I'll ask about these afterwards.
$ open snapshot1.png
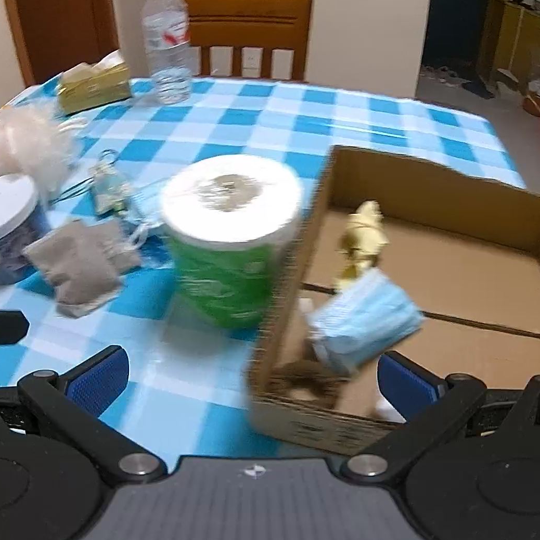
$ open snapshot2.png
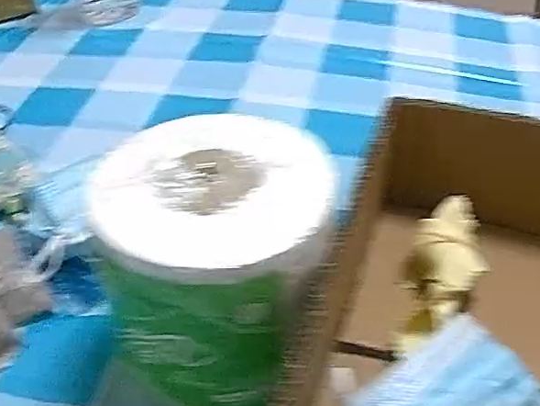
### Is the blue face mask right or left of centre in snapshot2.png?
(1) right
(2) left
1

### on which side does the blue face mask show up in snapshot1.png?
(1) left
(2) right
2

